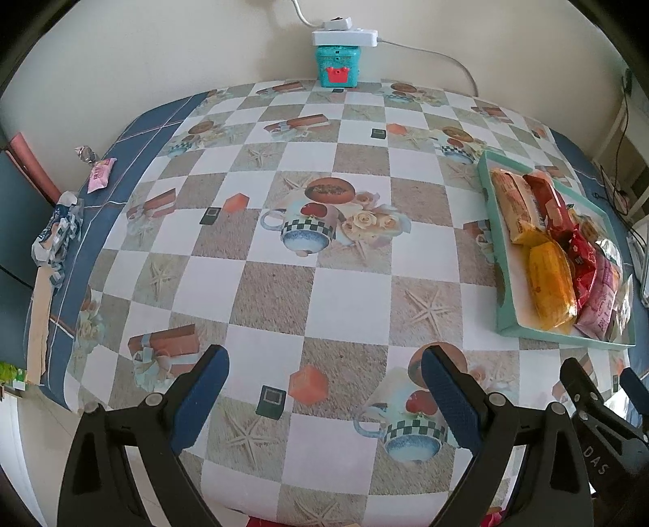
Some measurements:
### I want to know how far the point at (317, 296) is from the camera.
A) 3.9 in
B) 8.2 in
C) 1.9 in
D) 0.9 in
B)

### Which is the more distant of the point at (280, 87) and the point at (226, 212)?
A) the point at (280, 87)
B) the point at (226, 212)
A)

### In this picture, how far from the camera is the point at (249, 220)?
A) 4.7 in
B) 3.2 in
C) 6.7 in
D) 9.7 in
D)

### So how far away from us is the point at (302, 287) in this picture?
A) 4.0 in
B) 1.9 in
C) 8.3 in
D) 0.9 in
C)

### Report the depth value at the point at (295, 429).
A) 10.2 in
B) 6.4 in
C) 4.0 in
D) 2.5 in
B)

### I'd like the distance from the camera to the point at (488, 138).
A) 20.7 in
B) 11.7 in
B)

